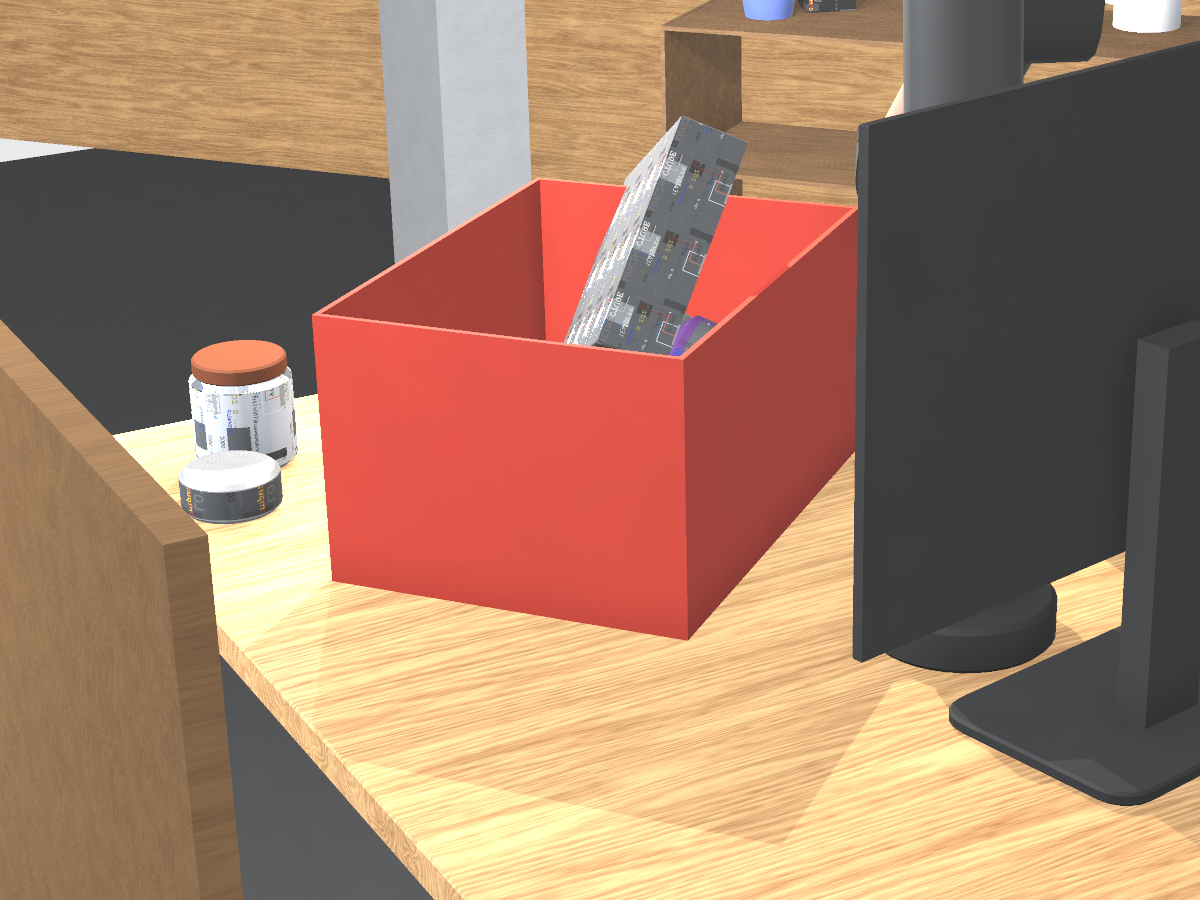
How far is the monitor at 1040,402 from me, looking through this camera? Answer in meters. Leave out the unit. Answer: 1.50
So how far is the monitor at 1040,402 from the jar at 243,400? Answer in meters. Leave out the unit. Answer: 0.82
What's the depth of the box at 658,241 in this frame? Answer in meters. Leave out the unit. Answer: 1.88
